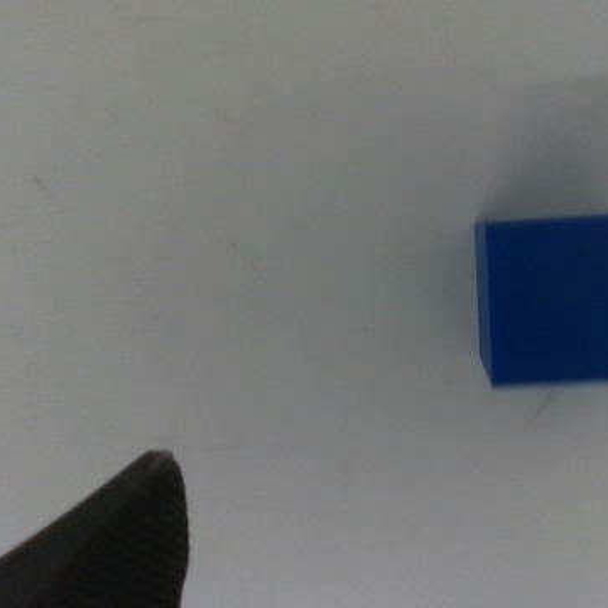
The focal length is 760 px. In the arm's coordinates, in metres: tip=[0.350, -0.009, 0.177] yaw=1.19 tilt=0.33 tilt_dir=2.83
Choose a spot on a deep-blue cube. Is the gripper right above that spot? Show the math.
Deep-blue cube: pixel (568, 296)
Where the gripper would land: (402, 385)
Error right in the image ≈ 0.050 m
Error up in the image ≈ 0.034 m
Image right, in the arm's axes = (cos(yaw), sin(yaw)) = (cos(1.19), sin(1.19)) = (0.372, 0.928)
Image up, in the arm's axes = (-sin(yaw), cos(yaw)) = (-0.928, 0.372)
Move = error right × image right + error up × image up = 0.050 × (0.372, 0.928) + 0.034 × (-0.928, 0.372) = (-0.013, 0.059) m
New position = tip + move = (0.350, -0.009) + (-0.013, 0.059) = (0.337, 0.050) m
Length of the move = √((-0.013)² + 0.059²) = 0.060 m
Lined up (within 0.02 m)? 0.060 ≥ 0.02, so no
